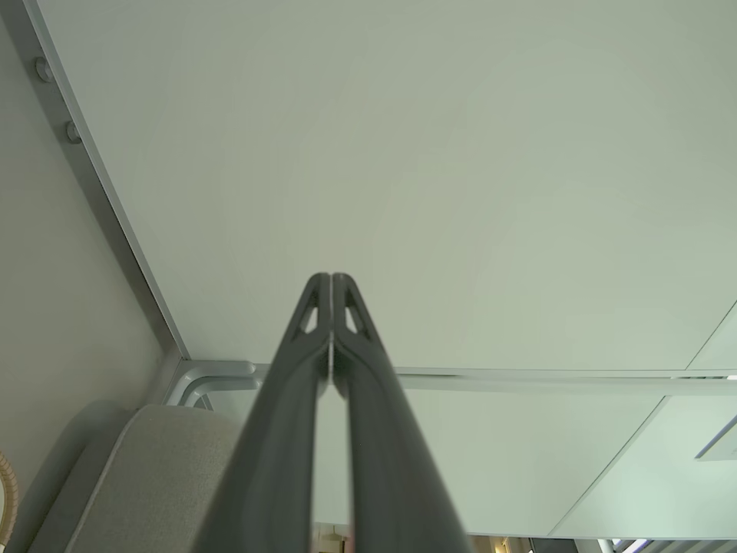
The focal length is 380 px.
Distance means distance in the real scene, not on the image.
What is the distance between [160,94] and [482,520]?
5.016 ft

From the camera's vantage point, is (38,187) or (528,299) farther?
(528,299)

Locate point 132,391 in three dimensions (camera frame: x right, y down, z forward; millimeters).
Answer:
(-496, 245, 734)

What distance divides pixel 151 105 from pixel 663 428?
4.120ft

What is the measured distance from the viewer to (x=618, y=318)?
73.2 cm

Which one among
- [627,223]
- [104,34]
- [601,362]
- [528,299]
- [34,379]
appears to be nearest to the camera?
[104,34]

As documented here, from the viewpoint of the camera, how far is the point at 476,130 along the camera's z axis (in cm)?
52.1

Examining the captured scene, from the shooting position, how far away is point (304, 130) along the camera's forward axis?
0.519 m

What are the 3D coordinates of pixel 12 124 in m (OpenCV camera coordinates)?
(-0.502, -0.217, 0.448)

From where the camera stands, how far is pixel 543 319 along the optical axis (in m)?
0.740

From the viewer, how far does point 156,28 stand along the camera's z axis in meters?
0.429

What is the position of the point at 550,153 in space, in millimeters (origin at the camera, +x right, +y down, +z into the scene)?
(249, -171, 541)

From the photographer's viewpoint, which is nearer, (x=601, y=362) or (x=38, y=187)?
(x=38, y=187)

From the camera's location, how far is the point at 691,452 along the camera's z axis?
1.021 m

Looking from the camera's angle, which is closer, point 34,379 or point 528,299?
point 34,379

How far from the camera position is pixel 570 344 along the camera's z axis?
30.89 inches

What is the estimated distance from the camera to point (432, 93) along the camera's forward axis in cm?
49.2

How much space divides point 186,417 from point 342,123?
561mm

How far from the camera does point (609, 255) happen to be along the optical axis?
0.645 metres

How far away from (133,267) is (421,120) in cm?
64.3

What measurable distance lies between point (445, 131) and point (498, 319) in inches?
15.10

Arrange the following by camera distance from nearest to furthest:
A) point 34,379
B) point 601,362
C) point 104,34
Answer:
point 104,34, point 34,379, point 601,362

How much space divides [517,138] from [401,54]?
19.5 centimetres
